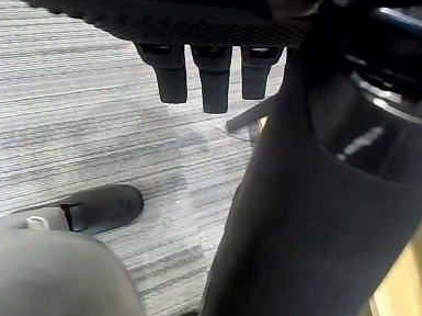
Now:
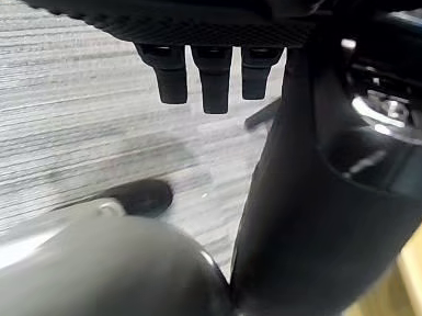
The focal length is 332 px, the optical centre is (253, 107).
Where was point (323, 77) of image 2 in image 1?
on the gripper
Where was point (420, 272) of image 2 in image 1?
[391, 305]
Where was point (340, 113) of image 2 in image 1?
on the gripper
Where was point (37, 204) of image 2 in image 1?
out of view
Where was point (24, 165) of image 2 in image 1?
out of view
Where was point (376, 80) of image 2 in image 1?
on the gripper
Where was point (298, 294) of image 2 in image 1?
on the gripper
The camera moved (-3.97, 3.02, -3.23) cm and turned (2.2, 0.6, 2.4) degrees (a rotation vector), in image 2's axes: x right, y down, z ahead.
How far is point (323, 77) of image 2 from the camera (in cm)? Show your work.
In image 1: it moves with the camera, so can't triangulate
Depth by eye ≈ 5.7 cm
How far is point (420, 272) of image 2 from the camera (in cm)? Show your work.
In image 1: (391, 305)
Lens distortion: small
Without the rotation = (391, 305) rotated by (-2.2, -0.6, -2.4) degrees = (399, 316)
Parallax in y = 316 - 272 = 44 px
Pixels from centre = 316 - 107 = 209 px
Depth = (focal length × move down - pixels from centre × move ahead) / parallax = (332 × 3.02 - 209 × (-3.23)) / 44 = (1002.64 - (-675.07)) / 44 = 1677.71 / 44 = 38.1 cm
